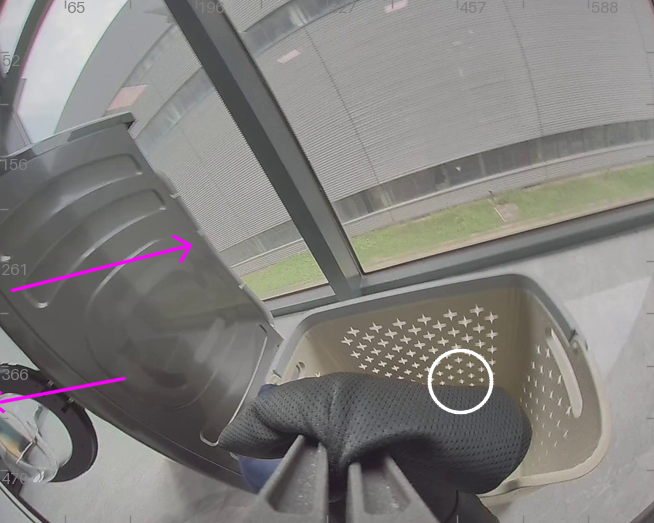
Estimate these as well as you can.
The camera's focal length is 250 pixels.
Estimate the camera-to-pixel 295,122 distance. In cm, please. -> 71
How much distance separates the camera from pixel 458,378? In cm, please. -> 41
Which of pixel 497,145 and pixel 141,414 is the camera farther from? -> pixel 497,145
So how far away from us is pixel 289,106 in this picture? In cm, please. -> 69
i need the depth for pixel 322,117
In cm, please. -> 69
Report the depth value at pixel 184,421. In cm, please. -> 34
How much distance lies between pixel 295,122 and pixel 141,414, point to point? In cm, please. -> 81
